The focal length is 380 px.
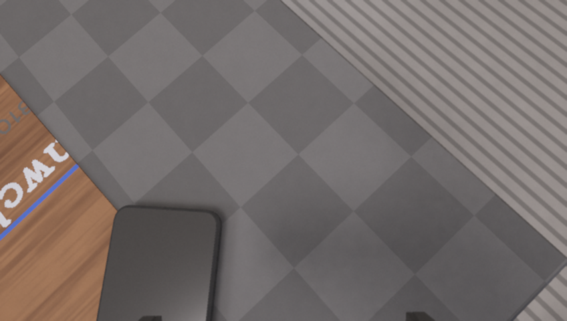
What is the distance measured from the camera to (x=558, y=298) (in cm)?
95.5

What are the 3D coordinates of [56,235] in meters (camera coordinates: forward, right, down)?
(0.246, -0.147, 0.048)

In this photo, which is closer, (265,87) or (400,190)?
(400,190)

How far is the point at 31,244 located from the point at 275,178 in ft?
0.539

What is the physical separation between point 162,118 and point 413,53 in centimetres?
105.1

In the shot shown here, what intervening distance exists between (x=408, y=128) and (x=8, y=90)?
0.282 m

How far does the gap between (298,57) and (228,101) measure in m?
0.057

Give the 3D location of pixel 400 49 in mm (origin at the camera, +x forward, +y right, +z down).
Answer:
(1155, 357, -337)

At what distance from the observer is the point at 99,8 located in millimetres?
286

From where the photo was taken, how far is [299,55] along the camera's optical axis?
260 millimetres

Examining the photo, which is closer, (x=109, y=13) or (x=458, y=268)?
(x=458, y=268)

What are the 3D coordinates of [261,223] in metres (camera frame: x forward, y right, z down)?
(0.236, -0.014, 0.039)

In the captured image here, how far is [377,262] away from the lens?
224 millimetres

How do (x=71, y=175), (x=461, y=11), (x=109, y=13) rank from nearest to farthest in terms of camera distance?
(x=71, y=175) < (x=109, y=13) < (x=461, y=11)

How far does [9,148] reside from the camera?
0.865 ft

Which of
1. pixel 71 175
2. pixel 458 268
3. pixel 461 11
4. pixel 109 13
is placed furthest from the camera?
pixel 461 11

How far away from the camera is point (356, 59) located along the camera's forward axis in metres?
1.162

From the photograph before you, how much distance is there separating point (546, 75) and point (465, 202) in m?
1.113

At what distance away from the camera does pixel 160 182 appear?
0.816ft

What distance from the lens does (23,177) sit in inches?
10.13

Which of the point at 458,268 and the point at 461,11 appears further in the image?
the point at 461,11

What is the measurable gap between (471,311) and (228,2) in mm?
255

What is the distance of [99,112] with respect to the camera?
0.870 ft
